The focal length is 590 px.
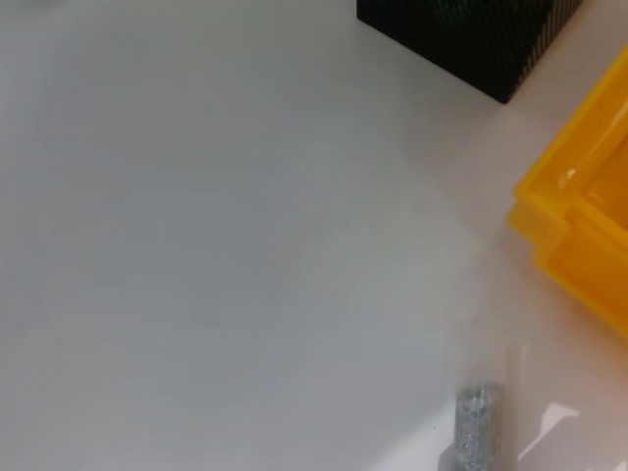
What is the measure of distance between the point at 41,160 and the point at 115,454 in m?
0.11

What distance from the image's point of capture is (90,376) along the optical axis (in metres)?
0.21

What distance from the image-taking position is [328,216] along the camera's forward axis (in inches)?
8.62

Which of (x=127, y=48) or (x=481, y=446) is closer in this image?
(x=481, y=446)

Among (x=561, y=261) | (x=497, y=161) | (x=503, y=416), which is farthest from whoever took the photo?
(x=497, y=161)

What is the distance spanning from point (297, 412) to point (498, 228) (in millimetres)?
96

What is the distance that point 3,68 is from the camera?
246mm

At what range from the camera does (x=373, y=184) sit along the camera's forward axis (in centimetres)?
22.2

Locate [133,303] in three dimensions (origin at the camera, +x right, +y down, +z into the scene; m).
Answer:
(-0.067, 0.024, 0.213)

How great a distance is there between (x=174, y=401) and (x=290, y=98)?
0.12 metres

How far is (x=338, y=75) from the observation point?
0.24m

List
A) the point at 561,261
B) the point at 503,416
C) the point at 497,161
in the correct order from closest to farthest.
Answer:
the point at 561,261
the point at 503,416
the point at 497,161

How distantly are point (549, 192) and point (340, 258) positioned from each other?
0.270ft

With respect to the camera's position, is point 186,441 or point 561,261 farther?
point 186,441

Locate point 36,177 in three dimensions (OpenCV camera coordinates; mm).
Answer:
(-109, -23, 230)

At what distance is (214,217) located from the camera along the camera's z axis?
0.22 meters

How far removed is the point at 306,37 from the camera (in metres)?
0.24

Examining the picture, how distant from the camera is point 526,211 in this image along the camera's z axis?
166 millimetres

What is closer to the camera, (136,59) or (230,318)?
(230,318)

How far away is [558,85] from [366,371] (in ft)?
0.43

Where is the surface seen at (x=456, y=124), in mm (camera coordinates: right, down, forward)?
(52, -43, 227)

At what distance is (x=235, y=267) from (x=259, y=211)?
0.02 m

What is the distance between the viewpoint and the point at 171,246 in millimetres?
219
